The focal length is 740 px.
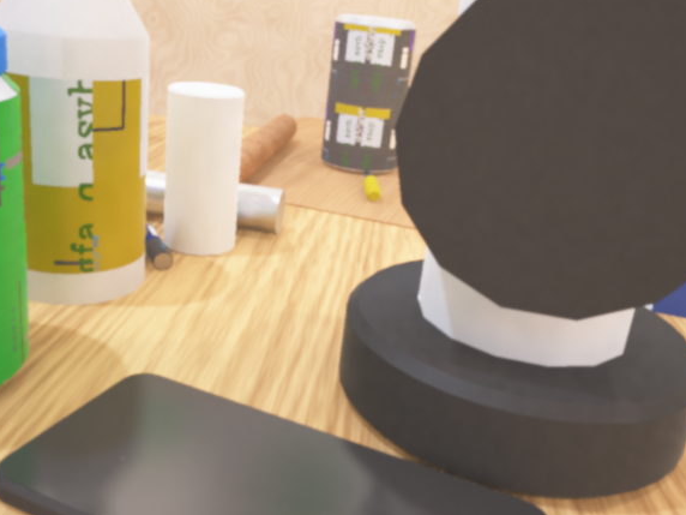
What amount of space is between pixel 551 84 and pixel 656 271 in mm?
62

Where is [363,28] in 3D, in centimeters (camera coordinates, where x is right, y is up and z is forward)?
(1.6, 17.5, 56.6)

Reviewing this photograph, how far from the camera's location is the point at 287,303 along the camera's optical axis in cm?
35.6

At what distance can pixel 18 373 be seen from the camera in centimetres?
26.9

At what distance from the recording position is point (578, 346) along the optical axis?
247 mm

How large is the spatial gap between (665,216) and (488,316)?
2.56 inches

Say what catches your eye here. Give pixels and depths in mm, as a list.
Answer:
- cylinder (202,167): 382 mm
- phone (248,486): 213 mm
- can (366,93): 581 mm

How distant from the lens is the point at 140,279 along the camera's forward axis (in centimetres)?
35.5

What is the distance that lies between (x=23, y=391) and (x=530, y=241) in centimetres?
18.1

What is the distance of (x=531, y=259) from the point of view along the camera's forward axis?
8.67 inches

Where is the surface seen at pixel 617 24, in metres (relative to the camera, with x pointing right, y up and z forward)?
(0.072, 0.061, 0.195)

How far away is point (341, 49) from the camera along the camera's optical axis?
1.908 feet

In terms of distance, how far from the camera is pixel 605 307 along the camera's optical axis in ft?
0.72

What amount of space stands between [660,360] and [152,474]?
0.574 feet

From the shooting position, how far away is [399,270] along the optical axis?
1.035 feet
